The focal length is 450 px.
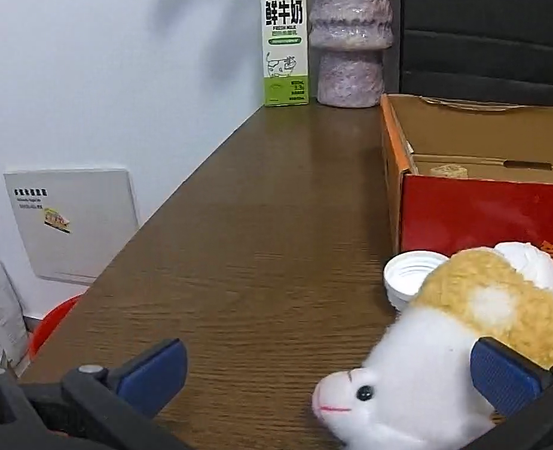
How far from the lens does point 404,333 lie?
0.16 metres

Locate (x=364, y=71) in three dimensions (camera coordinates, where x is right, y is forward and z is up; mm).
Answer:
(131, 652, 237)

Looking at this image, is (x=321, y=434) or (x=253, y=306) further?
(x=253, y=306)

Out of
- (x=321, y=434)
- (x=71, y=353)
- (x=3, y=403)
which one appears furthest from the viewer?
(x=71, y=353)

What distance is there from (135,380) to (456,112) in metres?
0.41

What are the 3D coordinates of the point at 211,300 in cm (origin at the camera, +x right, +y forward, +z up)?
(-4.0, 26.8, -4.6)

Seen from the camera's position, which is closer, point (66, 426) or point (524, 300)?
point (66, 426)

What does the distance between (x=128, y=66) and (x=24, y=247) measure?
2.121 ft

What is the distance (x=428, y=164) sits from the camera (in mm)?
437

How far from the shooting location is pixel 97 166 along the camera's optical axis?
0.97m

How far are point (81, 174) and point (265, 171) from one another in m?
0.70

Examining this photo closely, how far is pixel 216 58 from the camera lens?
80.3cm

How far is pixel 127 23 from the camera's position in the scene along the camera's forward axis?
805 mm

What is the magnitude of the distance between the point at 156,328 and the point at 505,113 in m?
0.38

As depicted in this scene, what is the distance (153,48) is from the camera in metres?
0.82

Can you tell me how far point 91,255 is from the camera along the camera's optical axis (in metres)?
1.09

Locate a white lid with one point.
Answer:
[414, 277]

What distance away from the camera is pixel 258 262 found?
0.990 feet

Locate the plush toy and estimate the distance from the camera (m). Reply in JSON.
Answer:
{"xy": [459, 346], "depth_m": 0.148}
